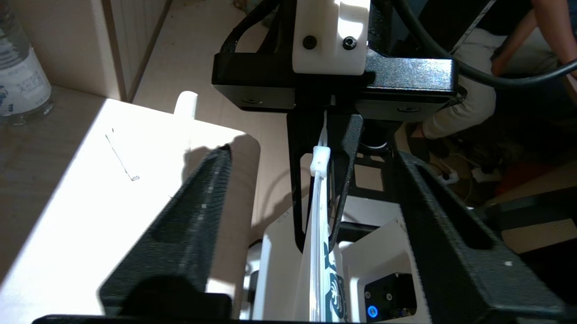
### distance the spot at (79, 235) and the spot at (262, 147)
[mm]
~1052 mm

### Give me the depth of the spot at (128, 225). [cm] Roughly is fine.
~30 cm

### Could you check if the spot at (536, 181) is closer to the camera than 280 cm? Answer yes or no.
yes

